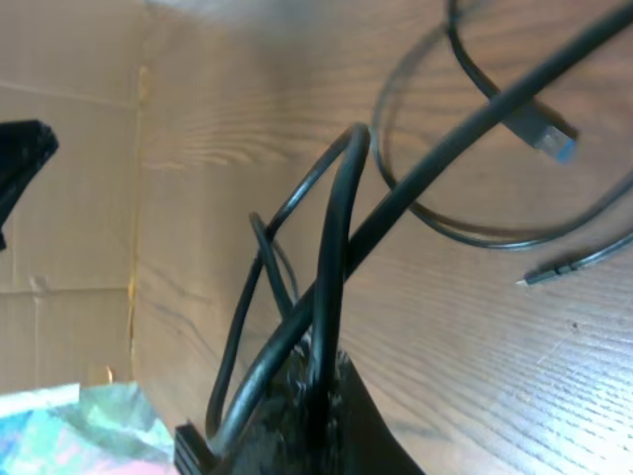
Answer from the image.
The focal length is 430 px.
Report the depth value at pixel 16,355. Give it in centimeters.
80.9 centimeters from the camera.
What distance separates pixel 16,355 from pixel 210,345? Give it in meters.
About 0.509 meters apart.
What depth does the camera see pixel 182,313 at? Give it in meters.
Estimated at 0.658 meters.
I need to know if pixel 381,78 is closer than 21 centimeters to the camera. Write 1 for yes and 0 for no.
0
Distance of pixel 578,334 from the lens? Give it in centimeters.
It's 20.8 centimeters away.
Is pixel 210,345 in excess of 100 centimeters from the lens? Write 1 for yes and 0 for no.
0
